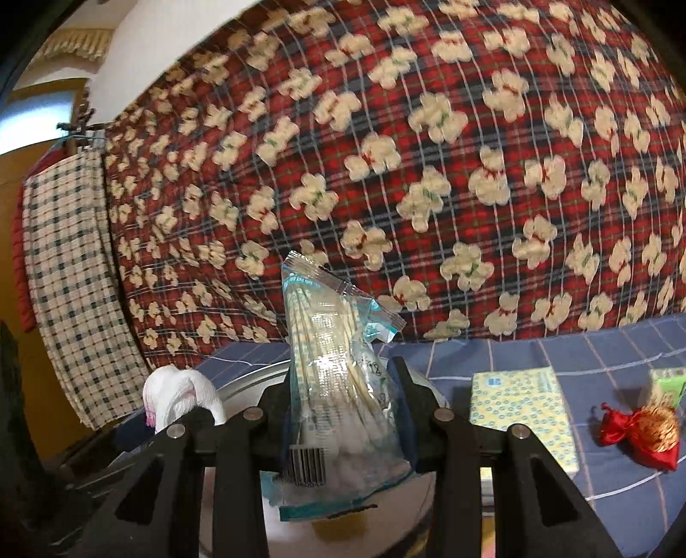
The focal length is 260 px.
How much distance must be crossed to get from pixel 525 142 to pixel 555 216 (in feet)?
0.354

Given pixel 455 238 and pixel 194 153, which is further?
pixel 194 153

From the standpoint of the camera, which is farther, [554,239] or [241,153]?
[241,153]

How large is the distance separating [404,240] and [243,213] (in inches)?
10.74

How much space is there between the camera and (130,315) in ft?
2.254

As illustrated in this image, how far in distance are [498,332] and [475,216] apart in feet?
0.616

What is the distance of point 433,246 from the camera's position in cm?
34.0

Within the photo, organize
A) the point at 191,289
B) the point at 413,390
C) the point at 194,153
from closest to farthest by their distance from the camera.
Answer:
the point at 413,390 → the point at 194,153 → the point at 191,289

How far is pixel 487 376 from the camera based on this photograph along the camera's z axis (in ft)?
0.740

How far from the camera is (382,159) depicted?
0.312 metres

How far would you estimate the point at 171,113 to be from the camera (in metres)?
0.407

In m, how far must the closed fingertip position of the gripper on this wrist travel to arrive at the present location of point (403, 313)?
0.282

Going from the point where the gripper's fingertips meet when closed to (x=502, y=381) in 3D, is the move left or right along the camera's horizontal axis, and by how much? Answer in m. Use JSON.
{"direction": "right", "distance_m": 0.147}

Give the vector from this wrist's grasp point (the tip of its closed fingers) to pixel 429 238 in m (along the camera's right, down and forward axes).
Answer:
(0.112, -0.114, 0.208)

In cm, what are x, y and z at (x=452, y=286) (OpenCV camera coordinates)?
(15.1, -1.4, 35.5)

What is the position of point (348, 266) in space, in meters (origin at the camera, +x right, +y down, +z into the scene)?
(0.004, -0.044, 0.391)

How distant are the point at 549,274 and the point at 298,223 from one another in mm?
388

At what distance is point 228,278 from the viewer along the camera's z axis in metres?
0.485

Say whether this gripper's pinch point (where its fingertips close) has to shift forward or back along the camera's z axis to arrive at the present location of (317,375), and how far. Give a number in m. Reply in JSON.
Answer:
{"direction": "back", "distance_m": 0.039}

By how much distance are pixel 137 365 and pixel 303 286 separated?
3.106ft

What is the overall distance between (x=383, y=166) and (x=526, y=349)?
1.083 ft

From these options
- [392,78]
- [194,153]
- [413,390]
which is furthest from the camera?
[194,153]

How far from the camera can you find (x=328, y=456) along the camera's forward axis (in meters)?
0.071

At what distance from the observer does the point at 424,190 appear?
31.2 centimetres

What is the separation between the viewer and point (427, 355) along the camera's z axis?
37.5cm

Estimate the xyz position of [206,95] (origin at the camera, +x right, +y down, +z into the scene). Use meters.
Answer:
(-0.288, -0.412, 0.367)

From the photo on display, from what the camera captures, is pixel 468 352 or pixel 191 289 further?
pixel 191 289
